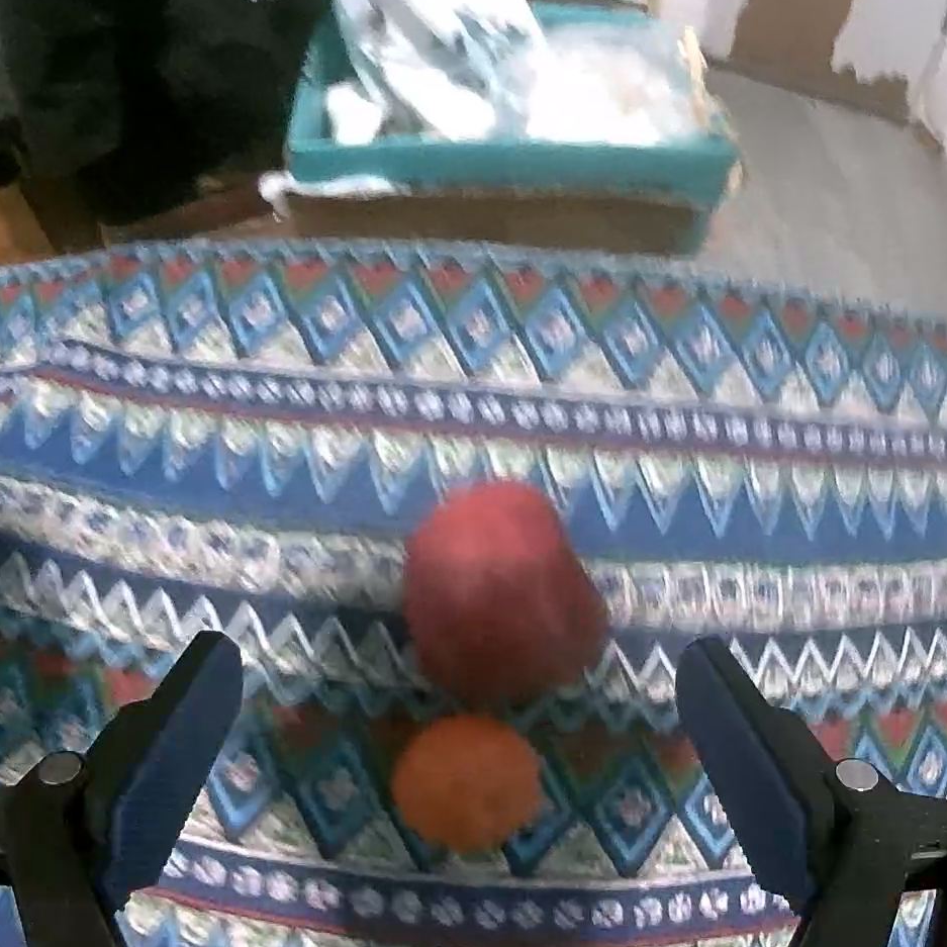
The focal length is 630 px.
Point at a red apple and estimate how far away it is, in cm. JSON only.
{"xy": [502, 607], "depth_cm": 17.8}
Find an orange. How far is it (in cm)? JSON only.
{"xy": [469, 776], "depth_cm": 17.6}
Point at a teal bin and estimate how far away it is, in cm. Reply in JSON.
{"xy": [687, 169], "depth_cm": 41.9}
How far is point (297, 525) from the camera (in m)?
0.253
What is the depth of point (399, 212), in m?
0.454
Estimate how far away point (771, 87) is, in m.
1.208
